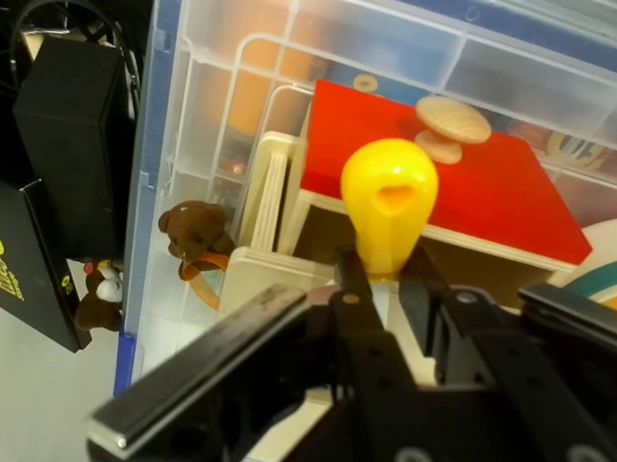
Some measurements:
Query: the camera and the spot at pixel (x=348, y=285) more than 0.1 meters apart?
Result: yep
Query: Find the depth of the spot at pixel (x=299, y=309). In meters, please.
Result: 0.12
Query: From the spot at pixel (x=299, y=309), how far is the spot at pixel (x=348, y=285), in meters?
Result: 0.02
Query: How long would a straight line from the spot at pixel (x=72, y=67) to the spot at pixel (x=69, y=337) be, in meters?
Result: 0.30
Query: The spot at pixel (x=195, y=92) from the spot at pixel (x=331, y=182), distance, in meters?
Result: 0.12
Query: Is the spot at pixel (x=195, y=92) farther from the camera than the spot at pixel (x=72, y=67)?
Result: nope
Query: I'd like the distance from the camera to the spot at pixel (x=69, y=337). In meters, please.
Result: 0.52
